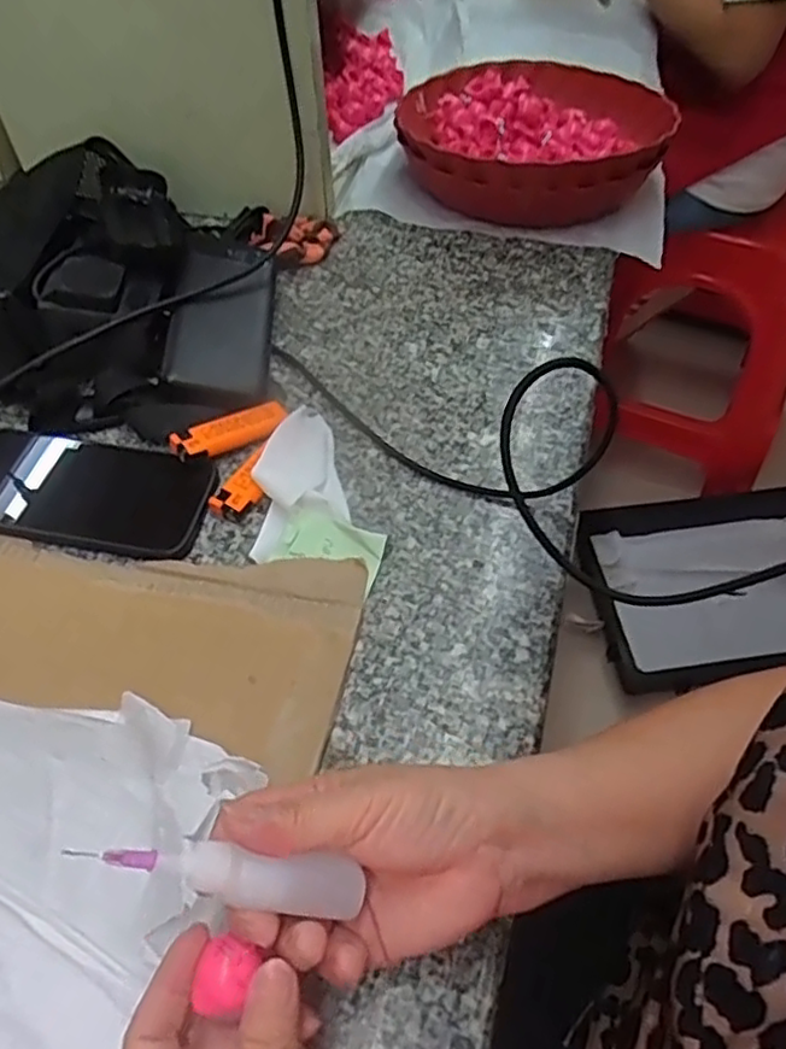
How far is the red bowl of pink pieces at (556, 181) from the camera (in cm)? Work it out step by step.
Opposite edges: (395, 122), (678, 122)
Real size ~ 26.6 cm
Size in the image = 678 - 395 = 283 px
Focal length ~ 760 px
Depth = focal length * real size / size in the image = 760 * 26.6 / 283 = 71.4 cm
